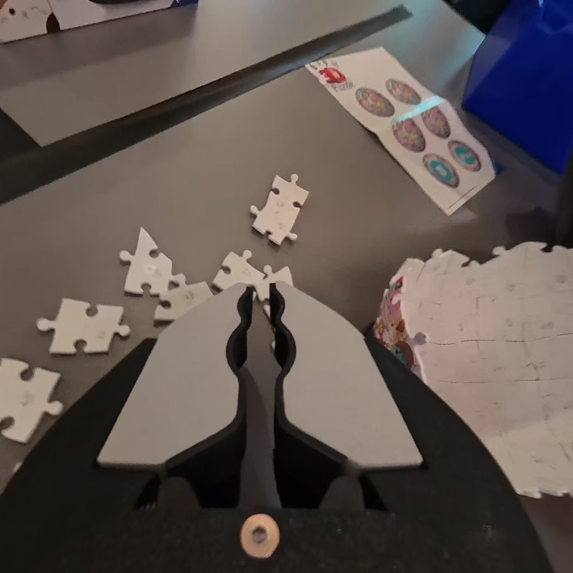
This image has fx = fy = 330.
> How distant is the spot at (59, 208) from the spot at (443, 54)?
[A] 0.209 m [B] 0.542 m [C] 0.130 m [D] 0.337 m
[B]
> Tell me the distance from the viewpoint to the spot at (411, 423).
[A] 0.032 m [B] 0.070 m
[B]
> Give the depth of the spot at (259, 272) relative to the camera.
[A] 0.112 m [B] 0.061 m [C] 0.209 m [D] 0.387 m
[C]
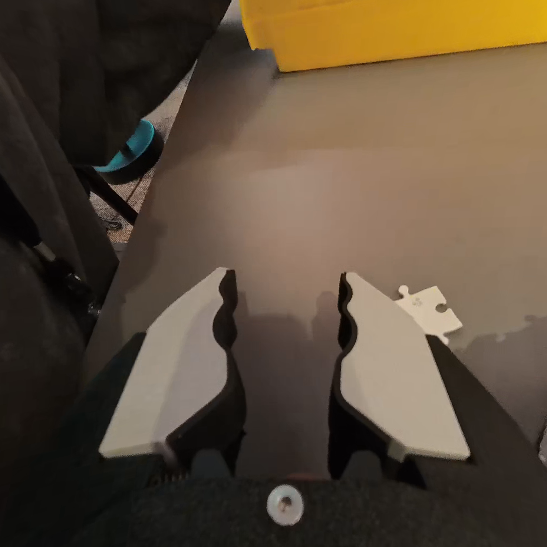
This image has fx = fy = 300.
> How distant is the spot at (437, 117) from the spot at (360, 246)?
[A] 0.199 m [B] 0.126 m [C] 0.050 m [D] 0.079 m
[B]
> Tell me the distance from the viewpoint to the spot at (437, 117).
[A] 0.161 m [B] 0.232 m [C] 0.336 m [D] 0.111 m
[B]
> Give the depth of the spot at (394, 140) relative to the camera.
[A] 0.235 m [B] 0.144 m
[A]
